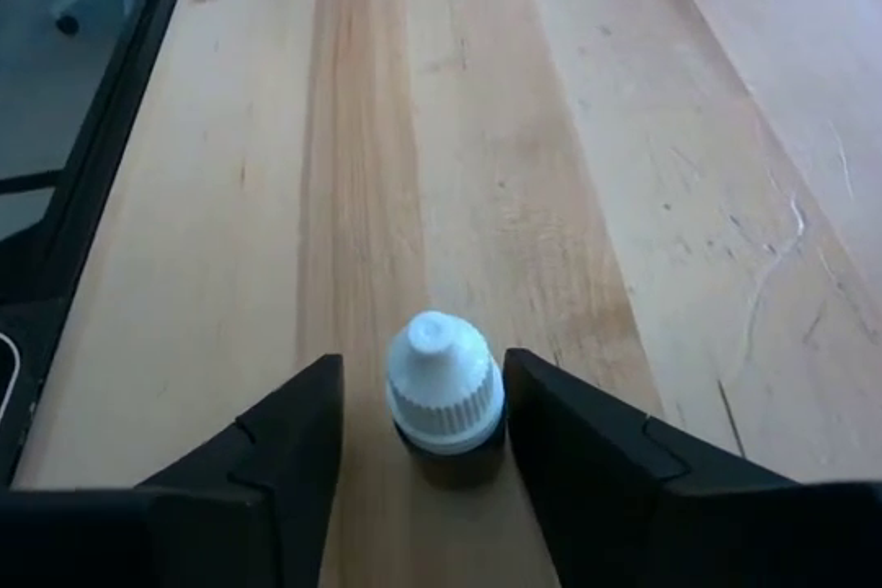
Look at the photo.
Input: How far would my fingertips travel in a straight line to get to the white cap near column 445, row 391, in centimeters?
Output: 3.7 cm
